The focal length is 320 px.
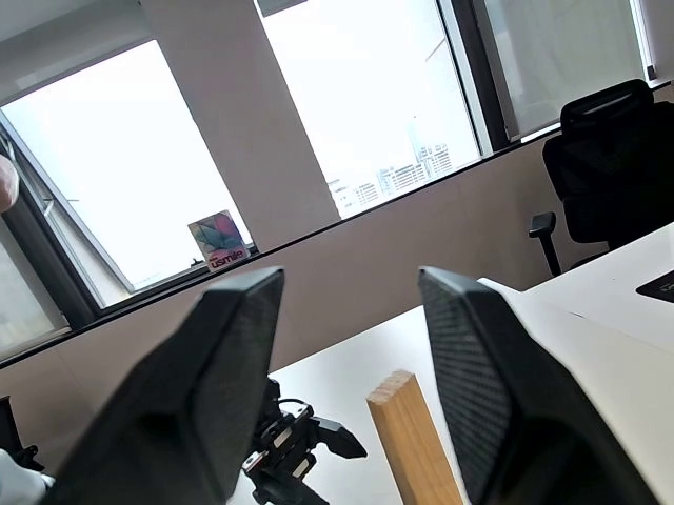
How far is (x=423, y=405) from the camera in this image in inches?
8.67

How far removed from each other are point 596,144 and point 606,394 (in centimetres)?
146.9

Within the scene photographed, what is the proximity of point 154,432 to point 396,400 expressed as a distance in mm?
182

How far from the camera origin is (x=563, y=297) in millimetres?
675

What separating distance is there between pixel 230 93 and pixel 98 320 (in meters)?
1.402

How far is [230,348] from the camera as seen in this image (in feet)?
0.221

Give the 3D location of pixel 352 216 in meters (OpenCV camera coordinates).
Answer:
(0.050, -0.284, 1.780)

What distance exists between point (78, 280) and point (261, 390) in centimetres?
228.2

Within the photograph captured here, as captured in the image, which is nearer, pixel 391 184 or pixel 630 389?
pixel 630 389

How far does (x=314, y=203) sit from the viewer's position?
1784mm

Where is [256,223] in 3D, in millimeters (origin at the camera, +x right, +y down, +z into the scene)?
(-479, -240, 1758)

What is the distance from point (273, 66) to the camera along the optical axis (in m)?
1.639

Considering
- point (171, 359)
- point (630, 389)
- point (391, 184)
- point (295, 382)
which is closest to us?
point (171, 359)

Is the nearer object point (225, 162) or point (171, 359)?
point (171, 359)

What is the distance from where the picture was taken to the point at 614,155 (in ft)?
4.586

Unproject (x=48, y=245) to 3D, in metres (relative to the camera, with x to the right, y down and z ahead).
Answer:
(-1.622, -0.117, 1.755)

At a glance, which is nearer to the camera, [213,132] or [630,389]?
[630,389]

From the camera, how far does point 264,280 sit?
0.086 metres

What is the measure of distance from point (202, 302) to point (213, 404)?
2.3cm

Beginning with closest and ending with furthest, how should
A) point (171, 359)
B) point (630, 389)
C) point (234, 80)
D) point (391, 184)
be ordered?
point (171, 359) → point (630, 389) → point (234, 80) → point (391, 184)

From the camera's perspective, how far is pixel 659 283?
1.954ft

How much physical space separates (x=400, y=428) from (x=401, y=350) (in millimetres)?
528

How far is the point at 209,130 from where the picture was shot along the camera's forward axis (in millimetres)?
1649
